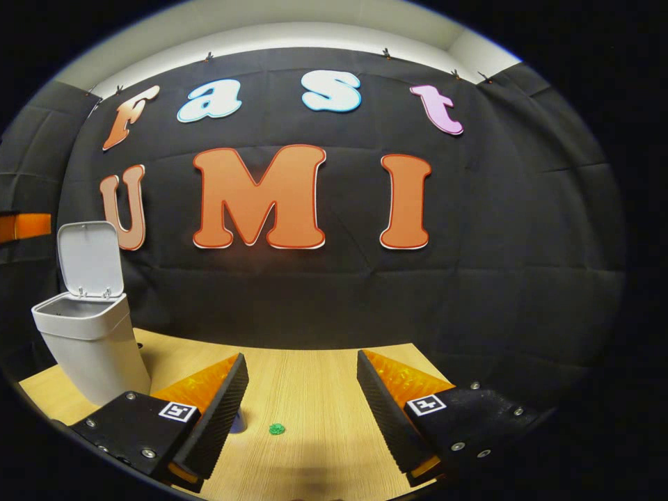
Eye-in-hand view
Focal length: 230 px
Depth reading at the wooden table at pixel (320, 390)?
Around 464mm
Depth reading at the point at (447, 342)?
Around 699mm
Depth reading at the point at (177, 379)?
Around 384mm
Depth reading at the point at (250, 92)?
Around 500mm
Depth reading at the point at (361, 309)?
Around 639mm
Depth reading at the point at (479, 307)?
Around 675mm
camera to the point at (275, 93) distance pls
Around 510mm
